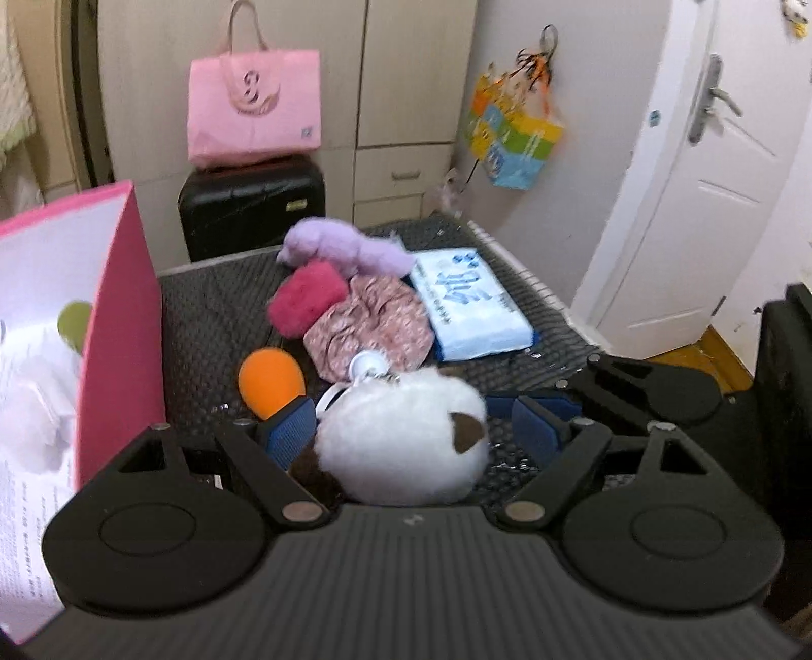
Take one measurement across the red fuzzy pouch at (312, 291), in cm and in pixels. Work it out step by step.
True span: about 6.0 cm
Endpoints: (273, 326), (337, 269)
Apparent span = sqrt((337 - 273)^2 + (326 - 269)^2) = 86 px
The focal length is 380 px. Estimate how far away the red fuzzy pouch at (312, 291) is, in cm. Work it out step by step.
Depth = focal length * true span / apparent span = 380 * 6.0 / 86 = 26.5 cm
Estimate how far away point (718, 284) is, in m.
1.045
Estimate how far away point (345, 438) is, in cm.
16.2
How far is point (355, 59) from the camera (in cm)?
83.5
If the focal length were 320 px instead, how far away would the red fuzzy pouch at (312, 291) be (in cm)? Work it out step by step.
Depth = focal length * true span / apparent span = 320 * 6.0 / 86 = 22.3 cm
